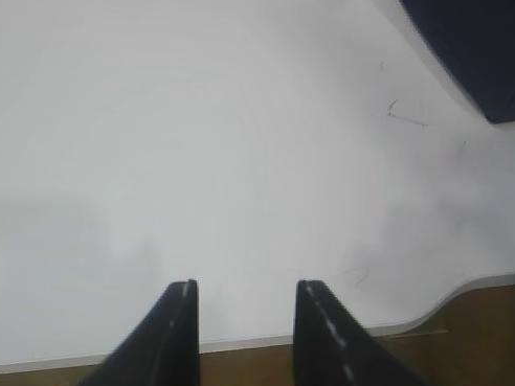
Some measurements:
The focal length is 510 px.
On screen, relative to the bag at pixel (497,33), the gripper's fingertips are lower.
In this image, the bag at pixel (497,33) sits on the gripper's right.
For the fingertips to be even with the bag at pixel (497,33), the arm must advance 23.4 cm.
